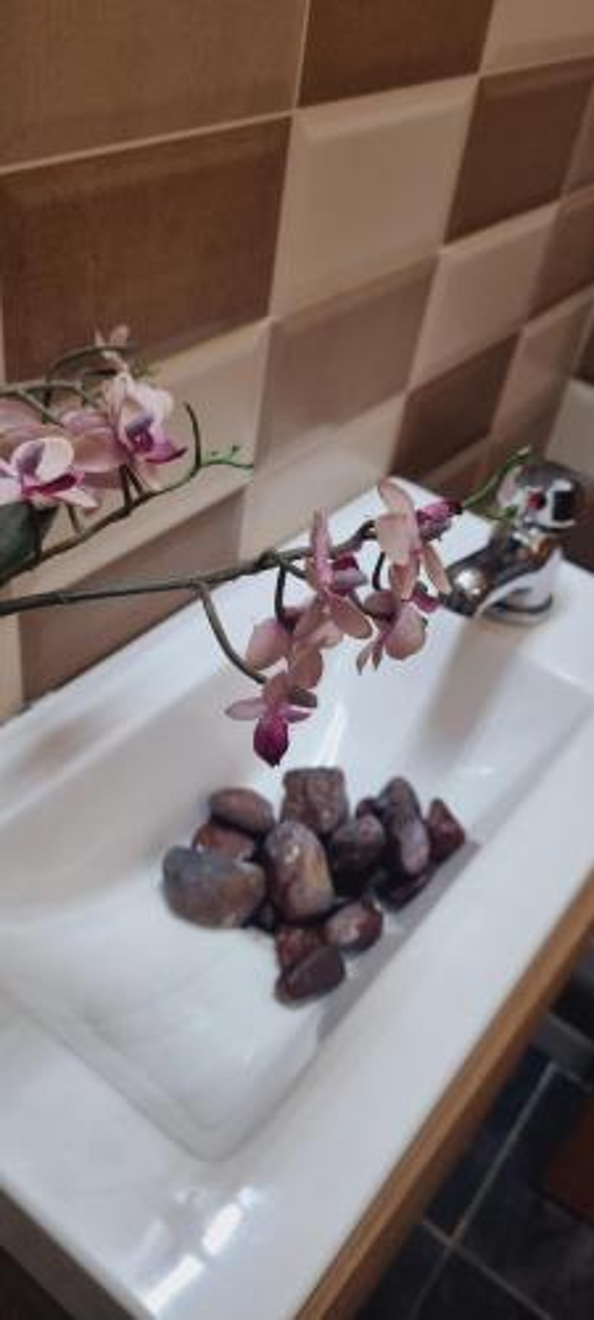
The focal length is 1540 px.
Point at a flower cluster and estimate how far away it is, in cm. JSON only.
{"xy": [347, 613], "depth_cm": 49.9}
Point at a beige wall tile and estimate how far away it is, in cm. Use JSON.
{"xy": [220, 426], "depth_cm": 73.9}
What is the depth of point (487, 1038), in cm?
65.0
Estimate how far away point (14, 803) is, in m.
0.675
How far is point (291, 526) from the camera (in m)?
0.858
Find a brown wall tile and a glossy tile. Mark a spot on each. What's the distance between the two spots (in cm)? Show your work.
Brown wall tile: pixel (125, 616), depth ~ 75.7 cm
Glossy tile: pixel (368, 188), depth ~ 75.5 cm
Gap across the image ~ 24.2 cm
Depth gap = 75.7 - 75.5 = 0.2 cm
Straight-line distance = sqrt(gap across the image**2 + depth gap**2) = sqrt(24.2**2 + 0.2**2) = 24.2 cm
